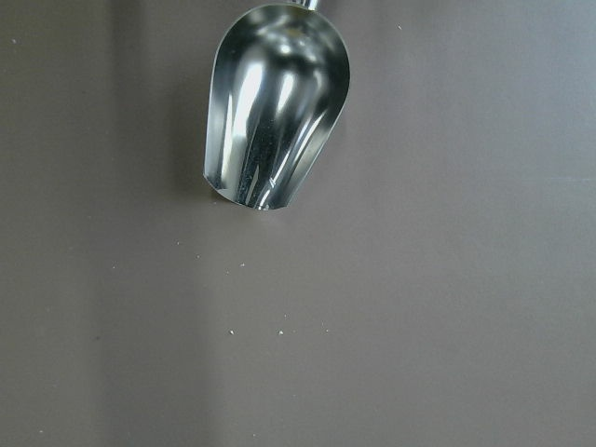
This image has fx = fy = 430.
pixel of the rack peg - No rack peg visible.
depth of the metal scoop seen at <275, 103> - 12.3 inches.
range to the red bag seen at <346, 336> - Not in this picture.
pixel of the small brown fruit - Small brown fruit not found.
